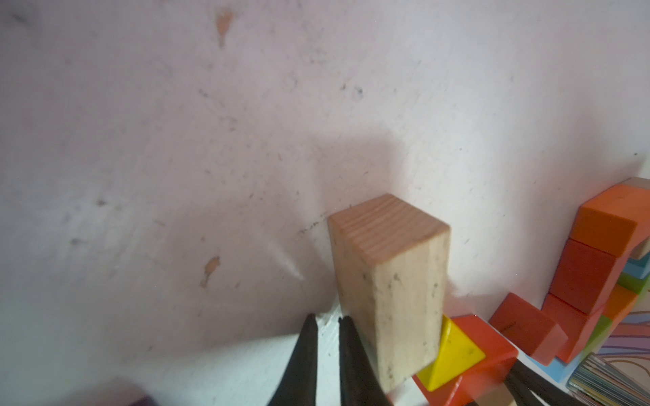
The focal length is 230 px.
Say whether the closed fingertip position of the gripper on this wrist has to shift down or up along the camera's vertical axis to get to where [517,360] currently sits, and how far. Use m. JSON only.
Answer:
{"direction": "down", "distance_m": 0.050}

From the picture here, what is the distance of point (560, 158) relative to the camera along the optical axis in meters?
0.14

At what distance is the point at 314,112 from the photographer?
0.07 m

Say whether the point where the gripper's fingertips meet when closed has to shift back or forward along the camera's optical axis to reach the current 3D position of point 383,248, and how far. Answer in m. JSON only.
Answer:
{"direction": "back", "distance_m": 0.031}

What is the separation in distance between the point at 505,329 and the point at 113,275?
0.24 meters

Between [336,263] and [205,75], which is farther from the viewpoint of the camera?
[336,263]

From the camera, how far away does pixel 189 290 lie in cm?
7.1

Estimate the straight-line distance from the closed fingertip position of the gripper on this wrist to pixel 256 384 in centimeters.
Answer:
3.8

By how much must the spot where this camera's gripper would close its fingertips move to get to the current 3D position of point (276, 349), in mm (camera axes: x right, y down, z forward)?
(-21, 8, 0)

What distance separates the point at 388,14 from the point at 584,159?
17.7 cm

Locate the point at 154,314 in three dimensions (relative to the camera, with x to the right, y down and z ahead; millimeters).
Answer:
(-52, 33, 69)

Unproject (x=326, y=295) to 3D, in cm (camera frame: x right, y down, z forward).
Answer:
(0.1, 3.8, 9.7)

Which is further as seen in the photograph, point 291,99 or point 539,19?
point 539,19

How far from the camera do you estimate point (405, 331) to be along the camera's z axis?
7.5cm

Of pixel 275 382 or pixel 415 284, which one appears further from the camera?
pixel 275 382

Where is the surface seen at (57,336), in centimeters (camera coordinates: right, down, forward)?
(-7.1, 3.4, 6.0)

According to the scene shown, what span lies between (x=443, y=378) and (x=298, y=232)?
0.11 metres

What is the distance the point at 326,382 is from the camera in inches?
4.61

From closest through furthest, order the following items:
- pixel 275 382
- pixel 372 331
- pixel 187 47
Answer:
pixel 187 47
pixel 372 331
pixel 275 382

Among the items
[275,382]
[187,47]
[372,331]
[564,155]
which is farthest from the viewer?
[564,155]

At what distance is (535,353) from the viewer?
0.16 meters

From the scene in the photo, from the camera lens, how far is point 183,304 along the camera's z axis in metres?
0.07

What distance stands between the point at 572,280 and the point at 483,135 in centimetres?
19.6

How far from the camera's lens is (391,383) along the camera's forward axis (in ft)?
0.27

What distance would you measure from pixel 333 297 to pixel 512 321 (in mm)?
163

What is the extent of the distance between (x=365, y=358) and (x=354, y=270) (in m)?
0.03

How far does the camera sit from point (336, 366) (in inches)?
4.56
